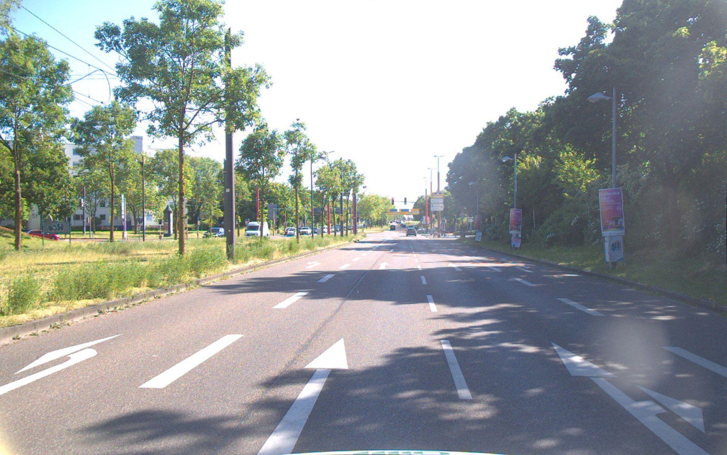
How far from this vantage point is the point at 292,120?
123 ft

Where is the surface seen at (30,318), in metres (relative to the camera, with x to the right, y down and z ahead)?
(-4.95, 1.32, 8.93)

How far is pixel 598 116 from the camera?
23.5 m

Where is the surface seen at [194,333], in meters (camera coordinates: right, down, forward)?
(-2.48, 1.49, 8.70)

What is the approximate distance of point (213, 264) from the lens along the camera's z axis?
56.5 feet

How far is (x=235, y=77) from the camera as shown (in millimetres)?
17418

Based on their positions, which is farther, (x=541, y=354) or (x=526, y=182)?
(x=526, y=182)

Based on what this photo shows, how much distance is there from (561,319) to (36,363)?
7800 mm

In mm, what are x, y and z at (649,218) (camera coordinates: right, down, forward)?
(13366, -251, 29191)

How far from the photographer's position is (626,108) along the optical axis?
25126 millimetres

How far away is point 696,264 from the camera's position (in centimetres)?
1947

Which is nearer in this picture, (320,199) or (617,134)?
(617,134)

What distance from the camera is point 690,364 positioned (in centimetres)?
696

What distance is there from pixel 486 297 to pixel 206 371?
8286mm

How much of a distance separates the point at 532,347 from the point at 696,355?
6.44 ft

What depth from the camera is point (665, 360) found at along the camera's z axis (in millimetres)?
7208

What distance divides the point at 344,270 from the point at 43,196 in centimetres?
3983

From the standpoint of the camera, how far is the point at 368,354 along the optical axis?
7.43 metres

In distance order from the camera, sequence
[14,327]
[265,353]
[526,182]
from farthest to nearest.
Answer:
[526,182]
[14,327]
[265,353]

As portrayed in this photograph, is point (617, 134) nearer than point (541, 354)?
No

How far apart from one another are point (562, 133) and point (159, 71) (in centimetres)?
1834

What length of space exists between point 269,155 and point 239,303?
1685cm

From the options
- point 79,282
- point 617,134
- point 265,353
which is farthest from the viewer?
point 617,134
